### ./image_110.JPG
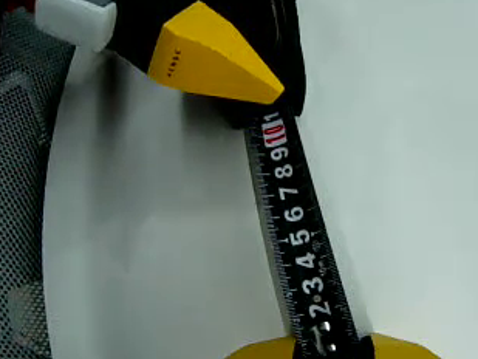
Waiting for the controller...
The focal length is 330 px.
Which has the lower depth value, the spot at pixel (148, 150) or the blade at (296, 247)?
The blade at (296, 247) is in front.
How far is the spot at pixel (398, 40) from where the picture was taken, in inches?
Depth: 6.5 in.
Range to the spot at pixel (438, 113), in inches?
5.7 in.
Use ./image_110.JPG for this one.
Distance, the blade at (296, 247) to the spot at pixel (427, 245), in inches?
Estimated: 2.4 in.
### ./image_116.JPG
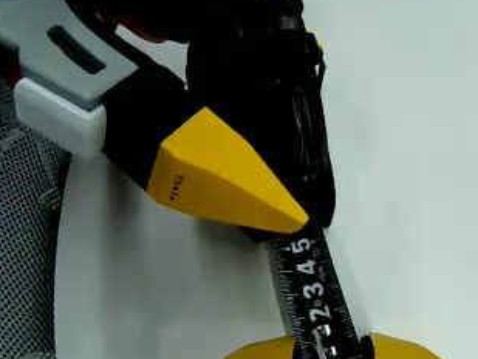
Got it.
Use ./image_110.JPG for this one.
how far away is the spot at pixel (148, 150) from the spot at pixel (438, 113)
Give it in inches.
It's about 6.2 in.
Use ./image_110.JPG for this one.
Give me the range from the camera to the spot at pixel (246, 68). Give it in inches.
4.5 in or so.
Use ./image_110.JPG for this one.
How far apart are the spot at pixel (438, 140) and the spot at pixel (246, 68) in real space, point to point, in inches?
That's roughly 4.0 in.
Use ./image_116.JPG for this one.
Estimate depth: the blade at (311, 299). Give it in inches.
Roughly 4.4 in from the viewpoint.
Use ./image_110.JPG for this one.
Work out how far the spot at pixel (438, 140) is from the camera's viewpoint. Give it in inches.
Estimated at 5.5 in.
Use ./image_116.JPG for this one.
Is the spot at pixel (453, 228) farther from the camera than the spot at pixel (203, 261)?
no
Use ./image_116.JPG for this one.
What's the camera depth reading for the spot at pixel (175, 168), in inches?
The camera is 3.8 in from the spot at pixel (175, 168).
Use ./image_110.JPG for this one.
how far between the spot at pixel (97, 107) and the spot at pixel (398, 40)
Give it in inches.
It comes to 7.8 in.
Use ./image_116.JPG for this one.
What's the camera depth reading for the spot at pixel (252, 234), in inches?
Around 5.8 in.
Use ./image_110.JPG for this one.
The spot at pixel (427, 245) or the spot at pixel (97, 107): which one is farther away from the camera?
That would be the spot at pixel (97, 107).
